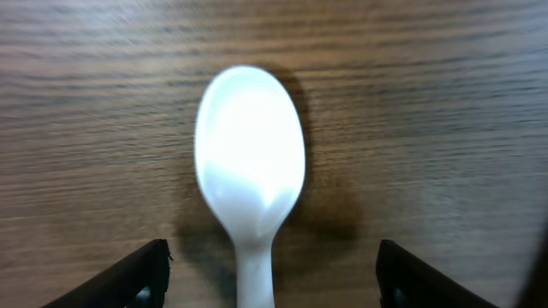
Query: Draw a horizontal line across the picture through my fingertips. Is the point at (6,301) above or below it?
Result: below
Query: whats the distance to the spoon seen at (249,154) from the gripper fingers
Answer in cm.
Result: 3.7
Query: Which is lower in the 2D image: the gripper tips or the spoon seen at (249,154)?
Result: the gripper tips
